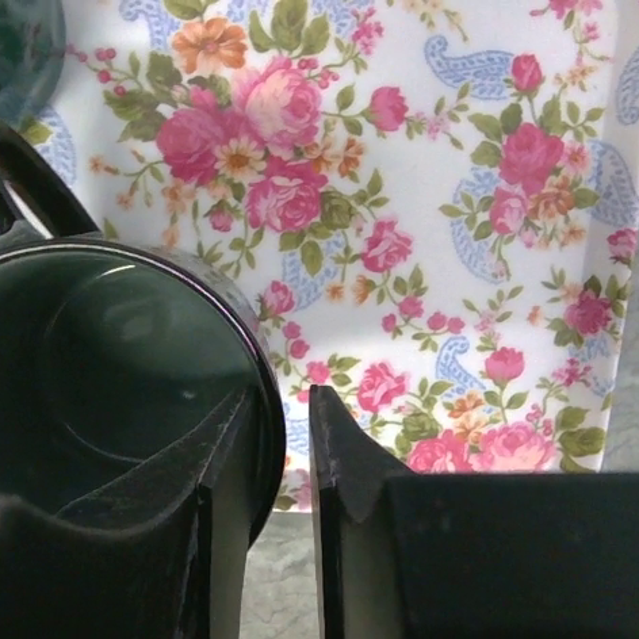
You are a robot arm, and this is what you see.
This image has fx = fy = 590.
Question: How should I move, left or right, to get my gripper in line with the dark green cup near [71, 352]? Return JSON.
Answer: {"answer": "left"}

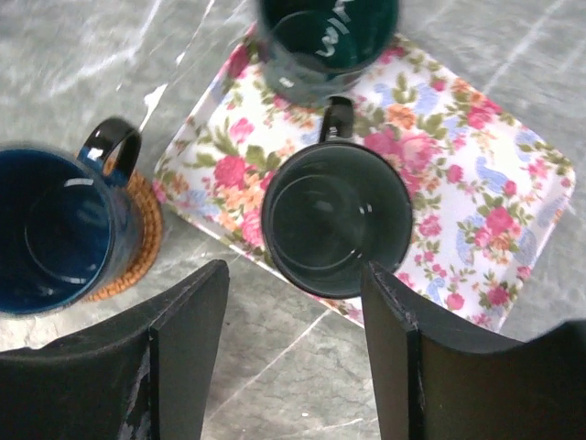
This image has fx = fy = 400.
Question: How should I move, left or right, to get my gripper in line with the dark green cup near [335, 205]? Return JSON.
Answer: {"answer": "right"}

